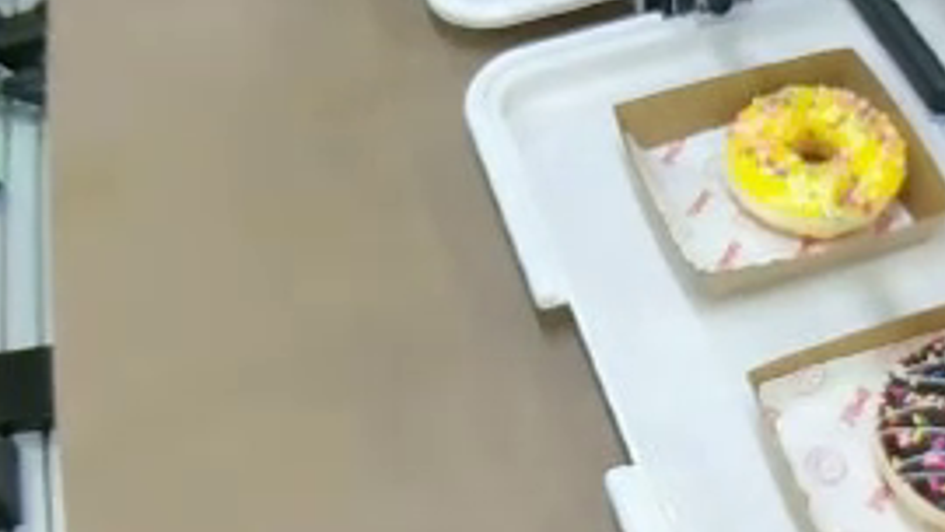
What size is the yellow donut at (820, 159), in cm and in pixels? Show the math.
Physical size ≈ 9.0 cm
Edges: (729, 161), (904, 161)
Size in pixels = 904 - 729 = 175 px
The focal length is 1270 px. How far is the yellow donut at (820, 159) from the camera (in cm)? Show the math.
Depth = focal length · physical size / size in pixels = 1270 · 9.0 / 175 = 65.3 cm
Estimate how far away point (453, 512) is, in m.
0.569
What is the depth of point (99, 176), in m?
0.725
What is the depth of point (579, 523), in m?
0.560
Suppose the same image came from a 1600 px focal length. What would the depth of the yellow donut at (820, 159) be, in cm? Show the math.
Depth = focal length · physical size / size in pixels = 1600 · 9.0 / 175 = 82.3 cm
